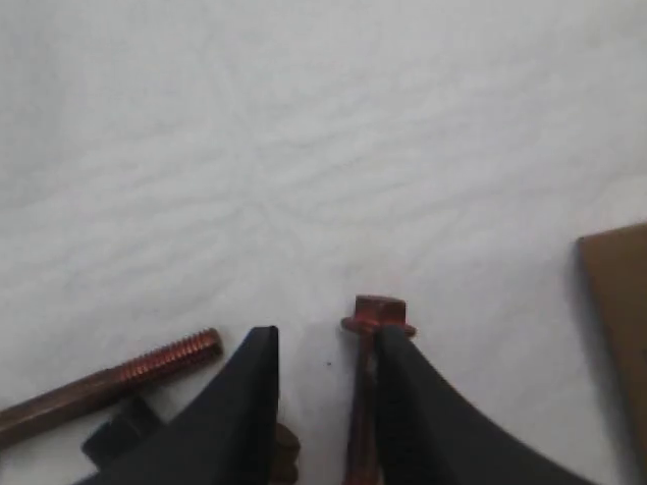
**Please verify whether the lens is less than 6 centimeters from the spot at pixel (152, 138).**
no

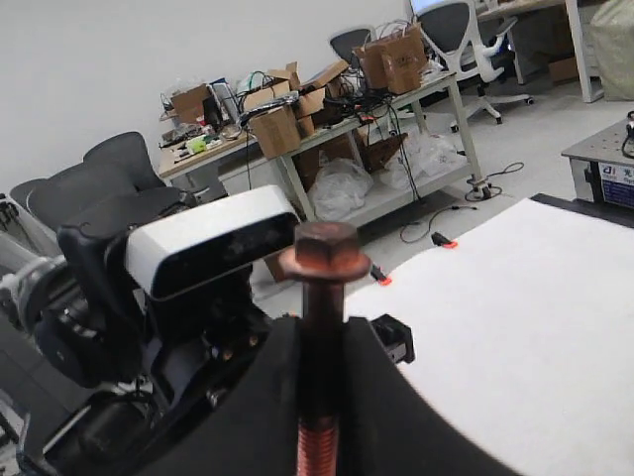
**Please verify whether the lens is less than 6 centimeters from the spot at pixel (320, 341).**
no

